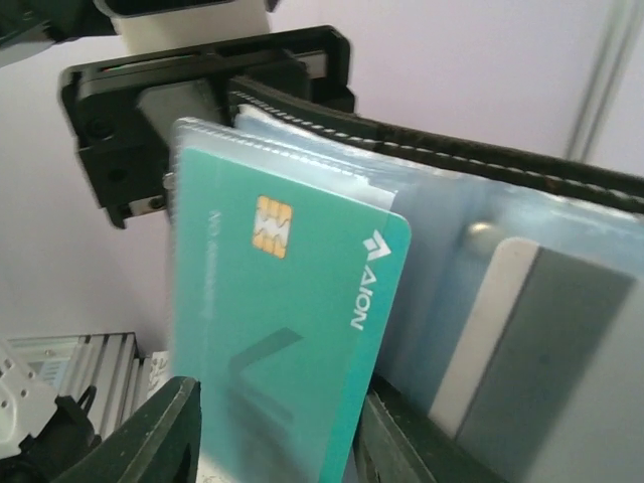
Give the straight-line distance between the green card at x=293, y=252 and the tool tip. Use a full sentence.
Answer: The green card at x=293, y=252 lies roughly 3.7 centimeters from the fingertips.
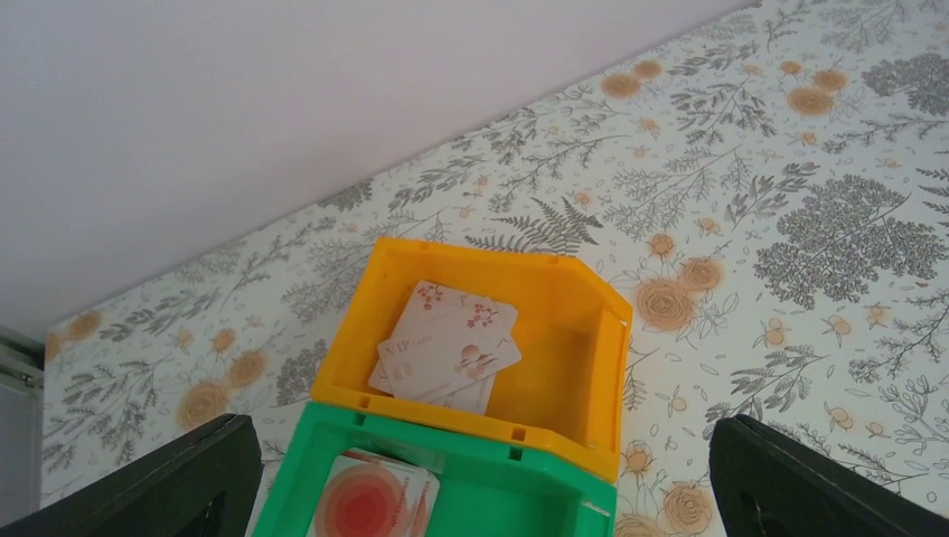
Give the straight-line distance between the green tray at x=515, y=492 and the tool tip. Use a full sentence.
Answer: The green tray at x=515, y=492 lies roughly 23.9 centimeters from the fingertips.
